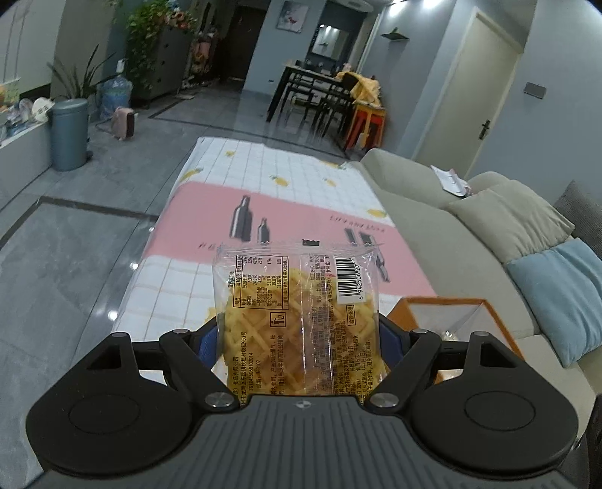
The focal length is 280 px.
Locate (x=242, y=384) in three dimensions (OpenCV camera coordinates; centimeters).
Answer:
(-2.5, 5.5, 10.7)

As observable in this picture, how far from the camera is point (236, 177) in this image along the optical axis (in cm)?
69.3

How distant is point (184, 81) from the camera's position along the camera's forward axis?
3124mm

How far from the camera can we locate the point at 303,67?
124.02 inches

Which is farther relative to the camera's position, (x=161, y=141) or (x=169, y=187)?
(x=161, y=141)

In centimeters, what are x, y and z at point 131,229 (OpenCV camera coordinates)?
(-67.7, -9.7, 96.1)

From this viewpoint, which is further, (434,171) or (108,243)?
(434,171)

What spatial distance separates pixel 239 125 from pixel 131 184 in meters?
1.591

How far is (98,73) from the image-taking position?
4.566ft

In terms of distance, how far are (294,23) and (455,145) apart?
3.320 metres

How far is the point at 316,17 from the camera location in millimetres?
3341

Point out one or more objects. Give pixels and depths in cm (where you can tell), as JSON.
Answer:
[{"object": "beige sofa", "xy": [444, 225], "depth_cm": 89.0}, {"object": "cloth-covered table", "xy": [270, 210], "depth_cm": 61.2}, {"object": "clear snack bag", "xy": [301, 320]}]

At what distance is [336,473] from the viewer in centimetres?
4.0

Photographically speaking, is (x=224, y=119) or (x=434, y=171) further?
(x=224, y=119)

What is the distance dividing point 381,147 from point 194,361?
9.346 feet

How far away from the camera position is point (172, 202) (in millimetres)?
535

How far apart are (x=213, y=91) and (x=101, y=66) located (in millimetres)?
2458

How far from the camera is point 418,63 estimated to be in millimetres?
2072
